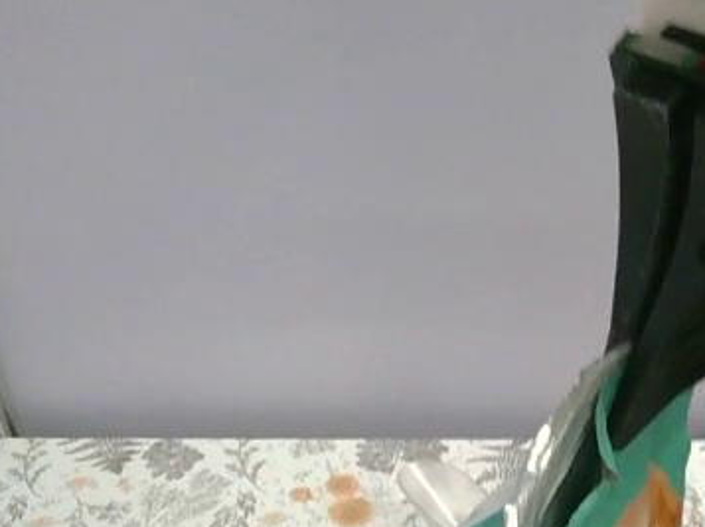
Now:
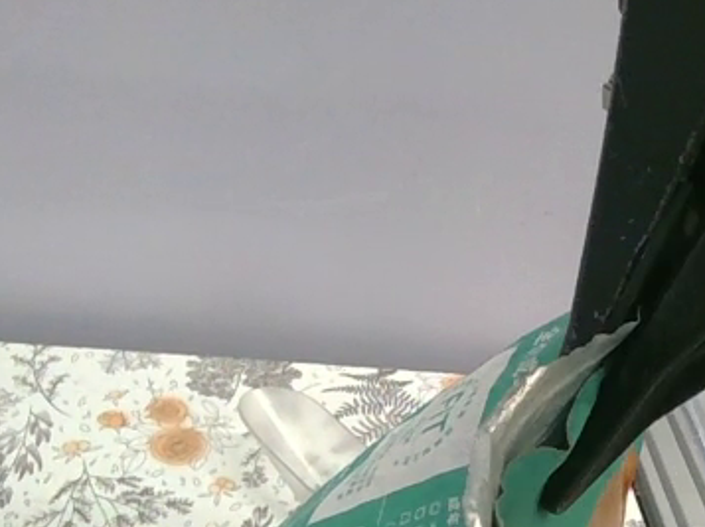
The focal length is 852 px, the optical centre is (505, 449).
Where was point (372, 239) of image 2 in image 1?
[500, 332]
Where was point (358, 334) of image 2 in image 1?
[494, 412]
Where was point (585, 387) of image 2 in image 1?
moved
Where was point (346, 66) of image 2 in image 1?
[469, 198]
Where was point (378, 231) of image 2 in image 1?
[504, 326]
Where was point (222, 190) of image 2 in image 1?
[378, 305]
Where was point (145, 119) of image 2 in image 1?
[317, 257]
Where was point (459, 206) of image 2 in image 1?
[570, 298]
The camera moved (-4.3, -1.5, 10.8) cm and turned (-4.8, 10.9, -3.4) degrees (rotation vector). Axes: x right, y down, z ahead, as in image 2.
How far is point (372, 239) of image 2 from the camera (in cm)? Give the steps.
Match in image 1: (500, 332)
Lens distortion: small
Corrected for the turn = (500, 332) rotated by (4.8, -10.9, 3.4) degrees = (344, 250)
Disparity in x = 344 − 372 = -28 px
Pixels from centre = 344 − 505 = -161 px
Depth = (focal length × move right − pixels from centre × move ahead) ÷ disparity = (852 × (-4.3) − (-161) × 10.8) ÷ (-28) = (-3663.6 − (-1738.8)) ÷ (-28) = -1924.8 ÷ (-28) = 68.7 cm
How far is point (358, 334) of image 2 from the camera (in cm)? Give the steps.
Match in image 1: (494, 412)
Lens distortion: small
Corrected for the turn = (494, 412) rotated by (4.8, -10.9, 3.4) degrees = (333, 333)
Disparity in x = 333 − 358 = -25 px
Pixels from centre = 333 − 505 = -172 px
Depth = (focal length × move right − pixels from centre × move ahead) ÷ disparity = (852 × (-4.3) − (-172) × 10.8) ÷ (-25) = (-3663.6 − (-1857.6)) ÷ (-25) = -1806 ÷ (-25) = 72.2 cm
